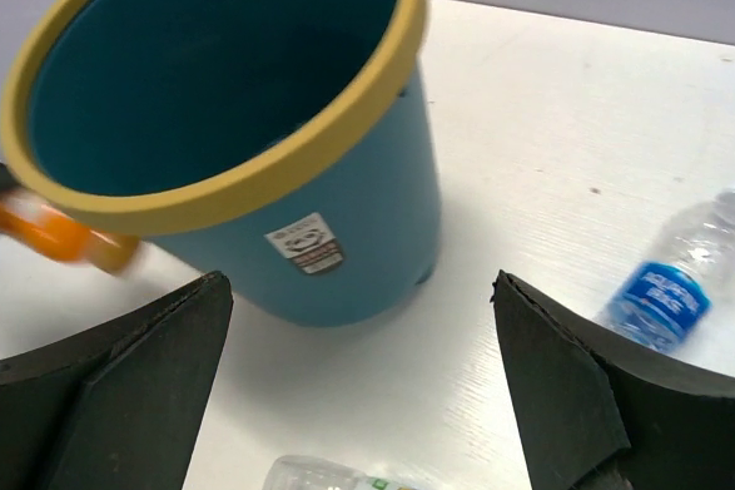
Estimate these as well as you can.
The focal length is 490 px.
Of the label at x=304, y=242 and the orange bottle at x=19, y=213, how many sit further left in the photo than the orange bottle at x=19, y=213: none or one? none
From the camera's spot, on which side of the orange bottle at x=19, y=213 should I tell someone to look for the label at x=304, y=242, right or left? right
